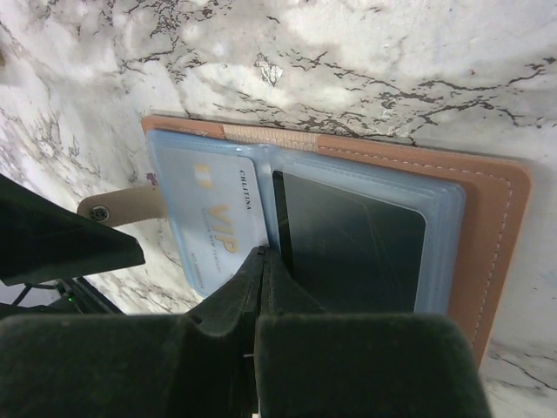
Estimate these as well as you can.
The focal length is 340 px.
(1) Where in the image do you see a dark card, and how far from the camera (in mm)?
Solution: column 348, row 244, 107 mm
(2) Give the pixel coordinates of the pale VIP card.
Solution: column 222, row 226
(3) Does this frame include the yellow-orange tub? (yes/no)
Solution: No.
